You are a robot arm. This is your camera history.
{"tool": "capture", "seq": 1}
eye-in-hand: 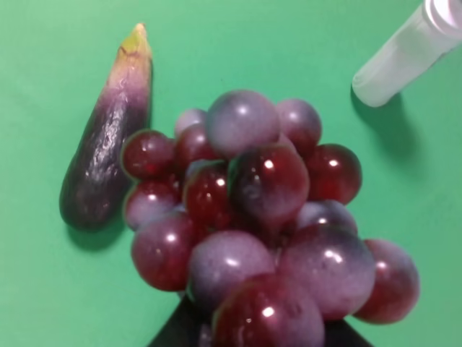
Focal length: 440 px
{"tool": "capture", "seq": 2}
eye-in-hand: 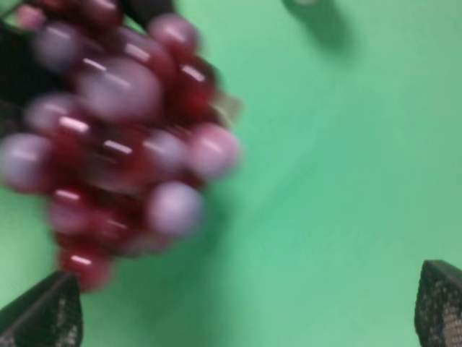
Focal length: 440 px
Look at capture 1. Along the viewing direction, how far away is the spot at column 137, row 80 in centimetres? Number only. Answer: 33.8
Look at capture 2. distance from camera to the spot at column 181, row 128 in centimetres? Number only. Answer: 20.7
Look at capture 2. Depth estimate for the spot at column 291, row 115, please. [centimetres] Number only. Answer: 38.2
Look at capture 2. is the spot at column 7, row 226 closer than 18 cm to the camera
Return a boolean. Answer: False
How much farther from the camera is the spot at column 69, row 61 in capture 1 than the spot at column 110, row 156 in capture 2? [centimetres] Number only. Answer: 16.9
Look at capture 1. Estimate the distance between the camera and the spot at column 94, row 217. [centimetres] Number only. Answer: 30.3
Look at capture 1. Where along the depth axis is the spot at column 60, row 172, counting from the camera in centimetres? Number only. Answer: 33.9
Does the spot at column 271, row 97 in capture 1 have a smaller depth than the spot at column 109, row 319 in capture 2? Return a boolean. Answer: False
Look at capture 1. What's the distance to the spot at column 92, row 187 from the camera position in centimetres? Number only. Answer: 30.0
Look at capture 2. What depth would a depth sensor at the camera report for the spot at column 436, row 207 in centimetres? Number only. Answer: 39.5
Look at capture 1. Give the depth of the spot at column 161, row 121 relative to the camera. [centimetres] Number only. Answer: 36.3
